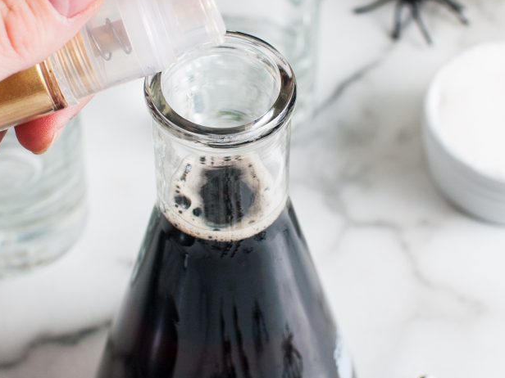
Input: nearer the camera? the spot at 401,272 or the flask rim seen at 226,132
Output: flask rim seen at 226,132
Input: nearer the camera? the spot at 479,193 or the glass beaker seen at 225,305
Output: glass beaker seen at 225,305
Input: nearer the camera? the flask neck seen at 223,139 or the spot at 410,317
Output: flask neck seen at 223,139
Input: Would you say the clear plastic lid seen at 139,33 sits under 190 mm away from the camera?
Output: no
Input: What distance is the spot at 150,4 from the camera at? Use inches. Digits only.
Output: 16.3
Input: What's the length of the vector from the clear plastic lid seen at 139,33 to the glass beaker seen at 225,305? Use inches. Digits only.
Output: 3.3
